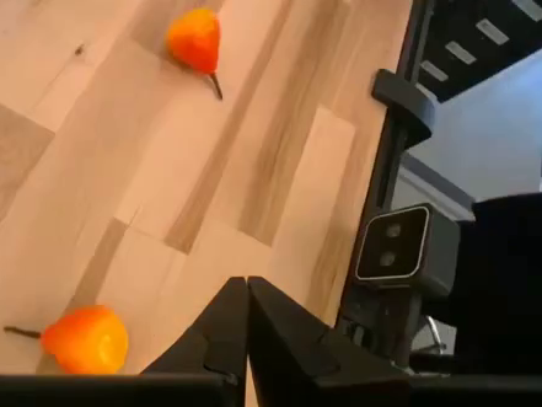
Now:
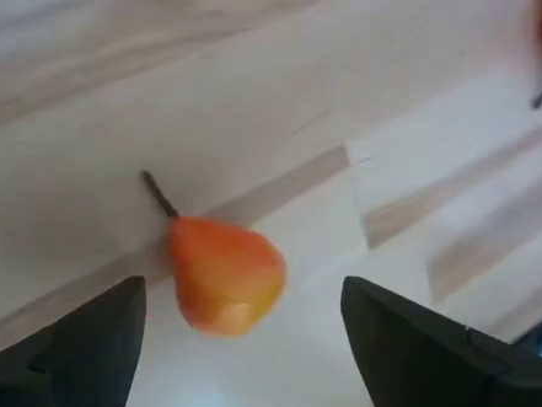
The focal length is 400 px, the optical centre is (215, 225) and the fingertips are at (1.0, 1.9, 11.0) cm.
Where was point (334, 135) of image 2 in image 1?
[103, 217]
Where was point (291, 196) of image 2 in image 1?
[106, 267]
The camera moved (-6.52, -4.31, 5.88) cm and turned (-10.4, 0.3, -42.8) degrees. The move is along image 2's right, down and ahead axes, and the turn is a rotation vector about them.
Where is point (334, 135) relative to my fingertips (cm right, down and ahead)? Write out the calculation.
Same point in image 1: (103, 217)
Lens distortion: small
Without the rotation = (103, 217) rotated by (10.4, -0.3, 42.8) degrees = (160, 71)
Shift in x = 160 − 334 = -174 px
Pixels from centre = 160 − 215 = -55 px
Depth = (focal length × move right − pixels from centre × move ahead) / shift = (400 × (-6.52) − (-55) × 5.88) / (-174) = (-2608 − (-323.4)) / (-174) = -2284.6 / (-174) = 13.1 cm
Right of the camera = (x − centre x) × depth / focal length = (334 − 215) × 13.1 / 400 = 3.9 cm
Down from the camera = (y − centre y) × depth / focal length = (135 − 225) × 13.1 / 400 = -2.9 cm
From the fingertips = (right, down, depth) − fingertips = (3.9, -2.9, 13.1) − (1.0, 1.9, 11.0) = (2.9, -4.8, 2.1) cm
Between the fingers? no
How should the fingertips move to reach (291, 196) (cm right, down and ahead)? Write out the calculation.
Same point in image 1: (106, 267)
Lens distortion: small
Without the rotation = (106, 267) rotated by (10.4, -0.3, 42.8) degrees = (129, 113)
Shift in x = 129 − 291 = -162 px
Pixels from centre = 129 − 215 = -86 px
Depth = (focal length × move right − pixels from centre × move ahead) / shift = (400 × (-6.52) − (-86) × 5.88) / (-162) = (-2608 − (-505.68)) / (-162) = -2102.32 / (-162) = 13.0 cm
Right of the camera = (x − centre x) × depth / focal length = (291 − 215) × 13.0 / 400 = 2.5 cm
Down from the camera = (y − centre y) × depth / focal length = (196 − 225) × 13.0 / 400 = -0.9 cm
From the fingertips = (right, down, depth) − fingertips = (2.5, -0.9, 13.0) − (1.0, 1.9, 11.0) = (1.5, -2.8, 2.0) cm
Between the fingers? no
